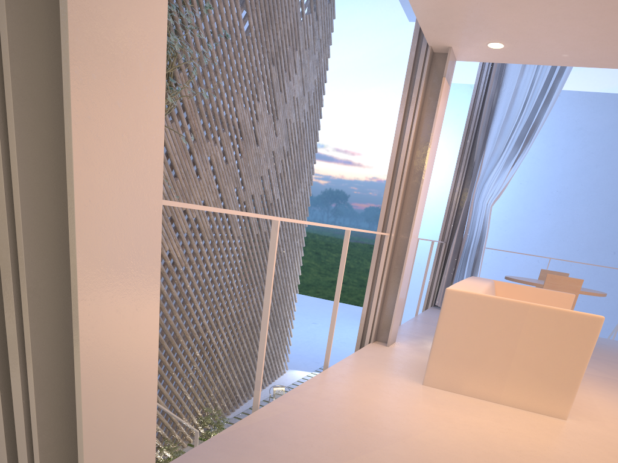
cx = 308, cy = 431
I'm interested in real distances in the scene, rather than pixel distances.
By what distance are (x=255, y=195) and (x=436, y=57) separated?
2.57 meters

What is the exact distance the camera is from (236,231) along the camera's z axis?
4.11 metres

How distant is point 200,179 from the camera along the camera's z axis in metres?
3.37

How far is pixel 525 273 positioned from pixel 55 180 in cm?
992

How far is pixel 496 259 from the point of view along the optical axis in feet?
30.4

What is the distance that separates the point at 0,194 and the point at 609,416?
74.6 inches

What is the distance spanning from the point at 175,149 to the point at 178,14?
2.30ft

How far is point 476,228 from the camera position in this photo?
12.2ft

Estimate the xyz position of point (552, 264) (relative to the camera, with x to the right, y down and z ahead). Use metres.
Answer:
(4.39, -3.00, 8.95)

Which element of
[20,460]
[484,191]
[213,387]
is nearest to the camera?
[20,460]

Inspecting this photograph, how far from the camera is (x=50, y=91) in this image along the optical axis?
56 centimetres

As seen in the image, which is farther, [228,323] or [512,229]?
[512,229]

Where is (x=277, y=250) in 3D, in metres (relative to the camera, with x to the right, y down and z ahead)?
(-0.32, -1.88, 5.17)

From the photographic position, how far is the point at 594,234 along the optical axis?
8.58m

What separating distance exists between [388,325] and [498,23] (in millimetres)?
1141

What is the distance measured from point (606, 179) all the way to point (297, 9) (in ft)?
21.4

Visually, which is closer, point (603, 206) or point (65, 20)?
point (65, 20)

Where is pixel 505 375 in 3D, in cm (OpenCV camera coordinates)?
(67, -19, 170)

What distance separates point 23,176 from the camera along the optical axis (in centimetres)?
55

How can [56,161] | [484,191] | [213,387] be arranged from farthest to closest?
[213,387]
[484,191]
[56,161]

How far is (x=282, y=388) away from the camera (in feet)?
16.0

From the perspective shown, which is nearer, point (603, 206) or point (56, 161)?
point (56, 161)

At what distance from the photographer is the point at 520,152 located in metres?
3.44
